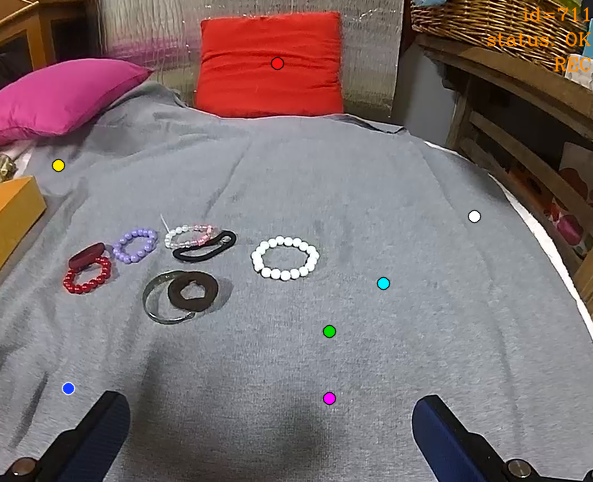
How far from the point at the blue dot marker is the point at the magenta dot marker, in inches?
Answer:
around 8 inches
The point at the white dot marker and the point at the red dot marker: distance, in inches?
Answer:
around 26 inches
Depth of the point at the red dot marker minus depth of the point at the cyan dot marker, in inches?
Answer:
around 20 inches
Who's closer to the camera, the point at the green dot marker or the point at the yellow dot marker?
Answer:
the point at the green dot marker
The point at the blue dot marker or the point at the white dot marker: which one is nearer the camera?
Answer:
the point at the blue dot marker
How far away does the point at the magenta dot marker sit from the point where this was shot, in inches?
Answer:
around 9 inches
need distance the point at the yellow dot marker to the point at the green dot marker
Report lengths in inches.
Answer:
around 25 inches
